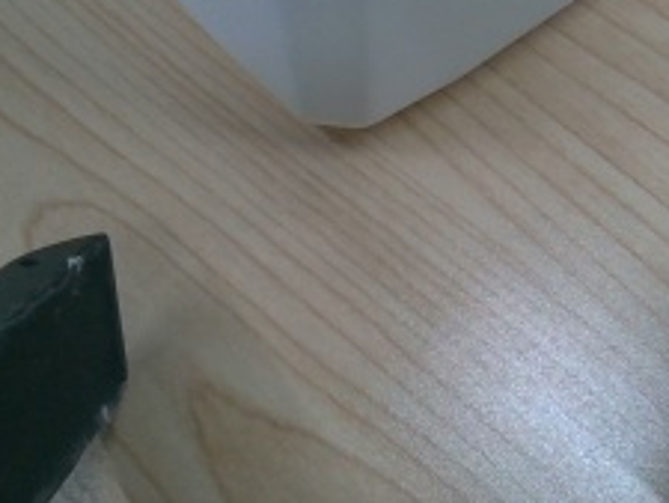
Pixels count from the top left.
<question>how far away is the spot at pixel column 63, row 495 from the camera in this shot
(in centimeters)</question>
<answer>9.6cm.</answer>
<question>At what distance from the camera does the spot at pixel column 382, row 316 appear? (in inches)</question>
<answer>4.0in.</answer>
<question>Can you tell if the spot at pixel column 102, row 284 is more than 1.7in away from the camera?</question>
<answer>Yes.</answer>
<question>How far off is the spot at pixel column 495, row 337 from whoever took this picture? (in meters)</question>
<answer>0.100m.</answer>
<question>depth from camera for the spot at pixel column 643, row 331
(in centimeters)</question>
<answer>9.8cm.</answer>
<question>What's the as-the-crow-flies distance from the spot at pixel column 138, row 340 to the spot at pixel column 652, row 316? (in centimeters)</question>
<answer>8.1cm.</answer>
